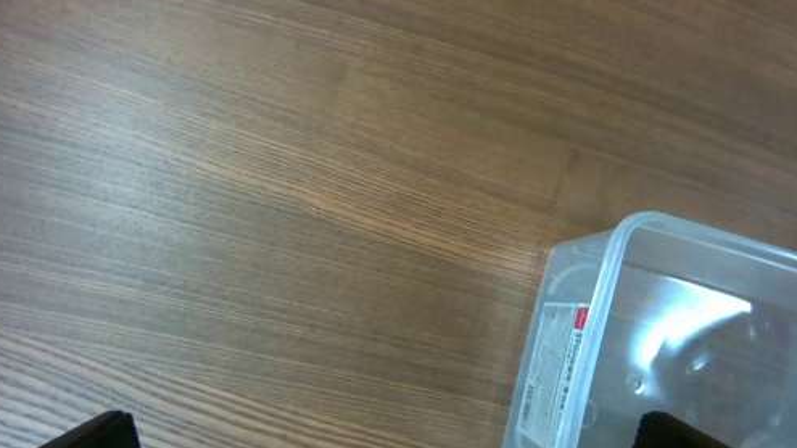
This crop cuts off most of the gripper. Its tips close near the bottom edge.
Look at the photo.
Prompt: Left or right of the gripper: the container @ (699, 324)?
Response: right

Prompt: How far in front of the tool tip does the container sit along the tool axis, ignoring sideways offset in millimeters? A rough figure will do.
Response: 240 mm

